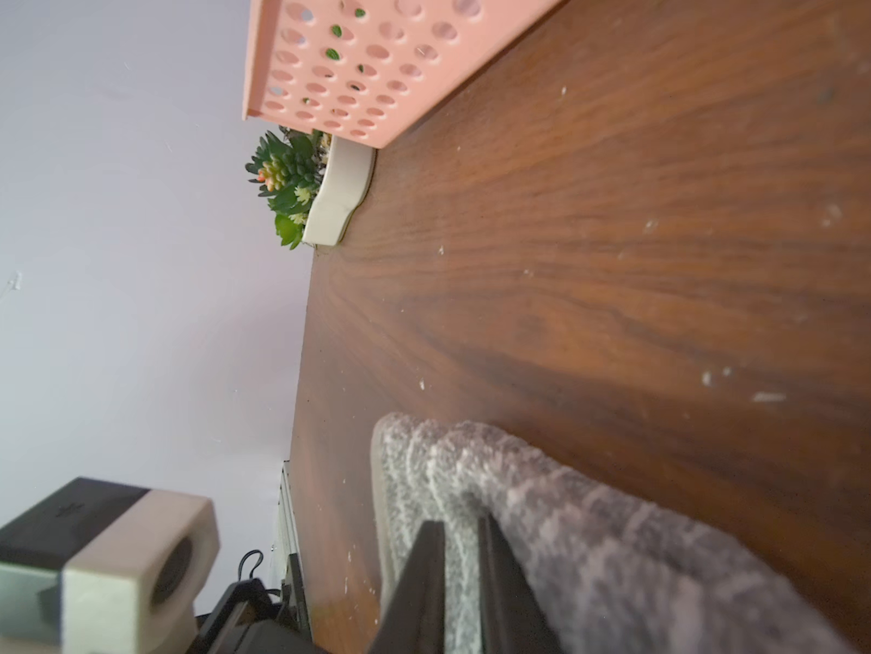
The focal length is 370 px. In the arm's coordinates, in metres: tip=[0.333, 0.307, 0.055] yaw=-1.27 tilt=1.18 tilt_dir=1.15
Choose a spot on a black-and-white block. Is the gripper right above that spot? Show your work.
Black-and-white block: pixel (97, 565)
Spot straight below the gripper: (466, 534)
Offset right in the picture ≈ -0.050 m
Offset up in the picture ≈ -0.010 m
Picture right, in the arm's axes = (cos(yaw), sin(yaw)) = (cos(-1.27), sin(-1.27)) = (0.296, -0.955)
Picture up, in the arm's axes = (-sin(yaw), cos(yaw)) = (0.955, 0.296)
Move = offset right × picture right + offset up × picture up = -0.050 × (0.296, -0.955) + (-0.010) × (0.955, 0.296) = (-0.024, 0.045) m
Goal = tip + move = (0.333, 0.307) + (-0.024, 0.045) = (0.309, 0.352) m
Distance to move = √((-0.024)² + 0.045²) = 0.051 m
Lined up (within 0.02 m)? 0.051 ≥ 0.02, so no
